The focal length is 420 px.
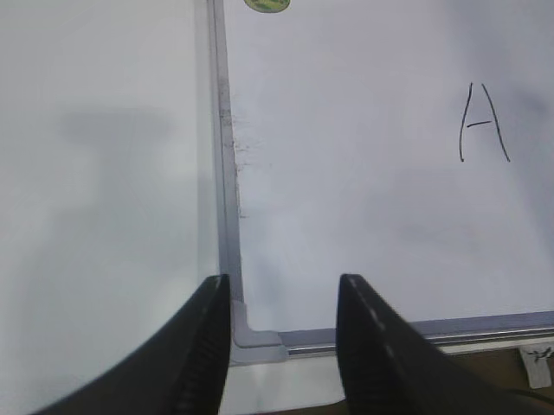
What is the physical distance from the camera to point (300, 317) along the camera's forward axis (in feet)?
1.05

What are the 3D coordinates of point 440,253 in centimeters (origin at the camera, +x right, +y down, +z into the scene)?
(13.8, 5.2, 36.2)

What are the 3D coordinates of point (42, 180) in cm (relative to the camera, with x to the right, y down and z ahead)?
(-19.9, -1.1, 36.4)

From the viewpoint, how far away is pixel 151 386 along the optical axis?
0.07m

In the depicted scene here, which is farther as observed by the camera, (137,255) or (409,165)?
(409,165)

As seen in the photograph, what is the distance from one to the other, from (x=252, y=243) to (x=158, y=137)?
0.14 metres

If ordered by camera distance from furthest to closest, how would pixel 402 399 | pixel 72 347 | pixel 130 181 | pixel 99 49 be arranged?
pixel 99 49 > pixel 130 181 > pixel 72 347 > pixel 402 399

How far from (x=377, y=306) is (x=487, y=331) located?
11.15 inches

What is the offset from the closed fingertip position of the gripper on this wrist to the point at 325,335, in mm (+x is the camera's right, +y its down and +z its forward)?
(33, 71, 197)

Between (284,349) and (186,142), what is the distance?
0.20 m

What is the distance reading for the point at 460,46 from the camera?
499 mm

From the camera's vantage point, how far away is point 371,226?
36.8 cm

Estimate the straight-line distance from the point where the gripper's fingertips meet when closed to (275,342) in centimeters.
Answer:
20.3

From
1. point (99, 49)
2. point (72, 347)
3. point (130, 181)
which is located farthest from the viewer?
point (99, 49)

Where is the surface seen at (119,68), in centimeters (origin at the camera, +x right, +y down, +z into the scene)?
(-15.9, -12.6, 43.4)

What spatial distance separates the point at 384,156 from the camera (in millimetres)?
407

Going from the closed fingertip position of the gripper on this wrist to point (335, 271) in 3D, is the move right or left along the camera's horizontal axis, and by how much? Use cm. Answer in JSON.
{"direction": "right", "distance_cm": 4.4}

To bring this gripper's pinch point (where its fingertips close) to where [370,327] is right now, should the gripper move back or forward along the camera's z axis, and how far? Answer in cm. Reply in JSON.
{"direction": "back", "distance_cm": 3.2}

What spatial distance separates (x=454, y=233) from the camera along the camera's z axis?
0.37 m

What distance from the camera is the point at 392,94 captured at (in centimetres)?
44.9

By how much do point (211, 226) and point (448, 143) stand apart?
0.808ft

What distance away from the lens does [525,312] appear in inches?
13.57

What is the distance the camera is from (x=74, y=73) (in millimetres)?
424

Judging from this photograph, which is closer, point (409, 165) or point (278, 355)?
point (278, 355)

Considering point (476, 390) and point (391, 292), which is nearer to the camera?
point (476, 390)

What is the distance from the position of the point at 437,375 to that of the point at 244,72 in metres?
0.41
